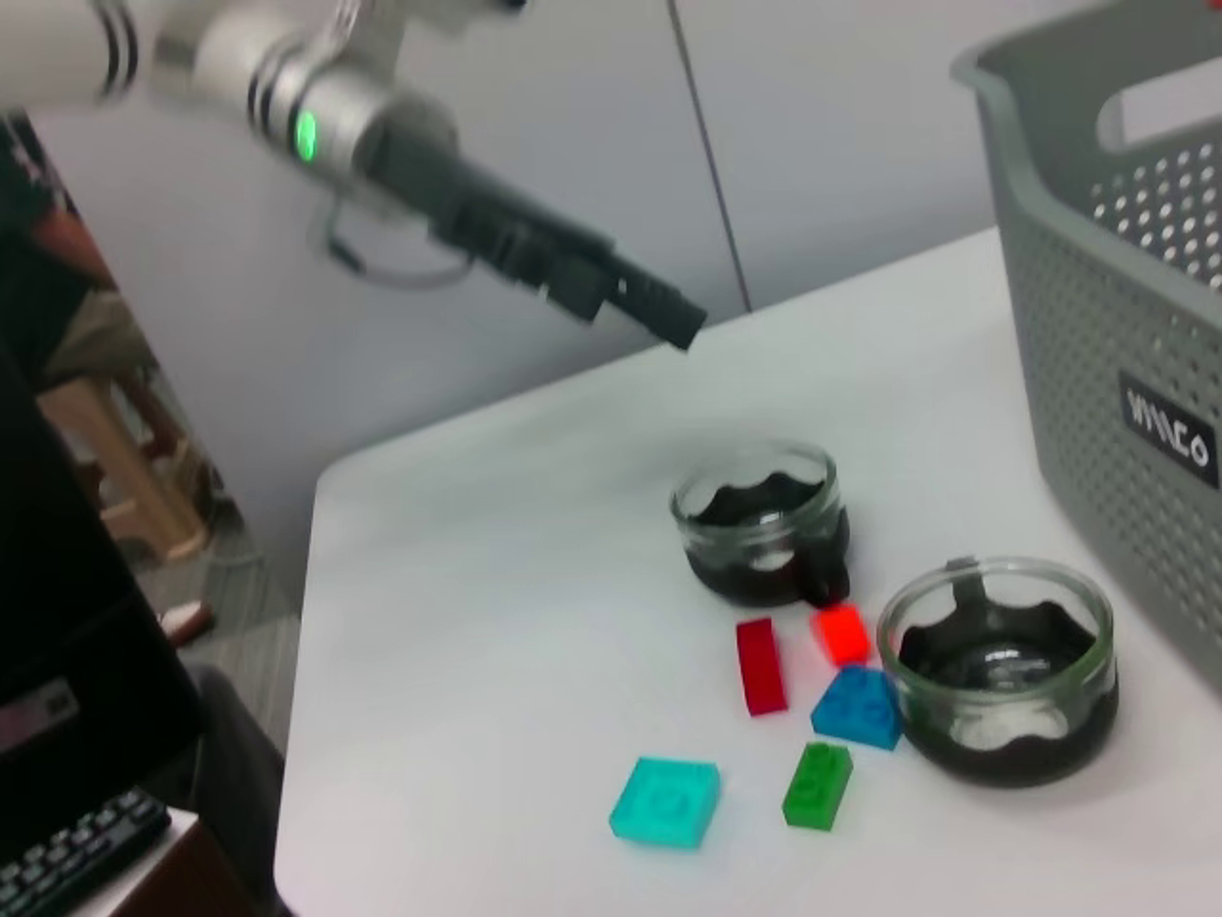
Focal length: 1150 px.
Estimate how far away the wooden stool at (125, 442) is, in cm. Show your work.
Physical size ≈ 35.1 cm
Opposite edges: (89, 377), (187, 554)
Size in pixels = √((187 - 89)² + (554 - 377)²) = 202 px
Distance = focal length · physical size / size in pixels = 1150 · 35.1 / 202 = 199.8 cm
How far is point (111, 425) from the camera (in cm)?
199.2
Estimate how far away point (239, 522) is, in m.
2.166
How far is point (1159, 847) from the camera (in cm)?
35.6
